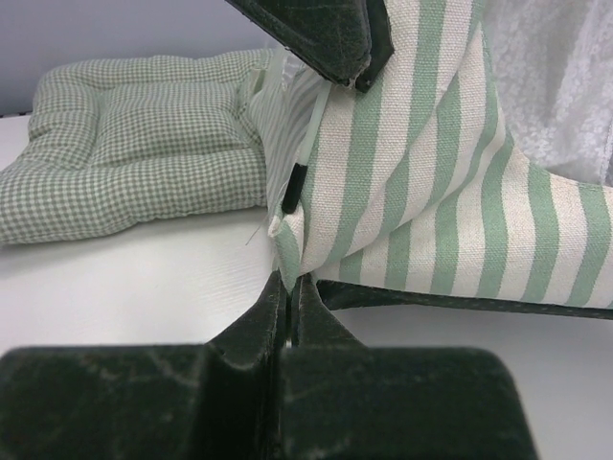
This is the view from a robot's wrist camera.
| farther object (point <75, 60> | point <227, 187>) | point <75, 60> |
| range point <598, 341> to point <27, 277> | 537 mm |
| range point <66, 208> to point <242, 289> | 184 mm |
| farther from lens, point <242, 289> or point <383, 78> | point <242, 289> |
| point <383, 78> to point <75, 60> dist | 619 mm |
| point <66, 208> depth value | 354 mm |
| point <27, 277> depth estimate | 353 mm |
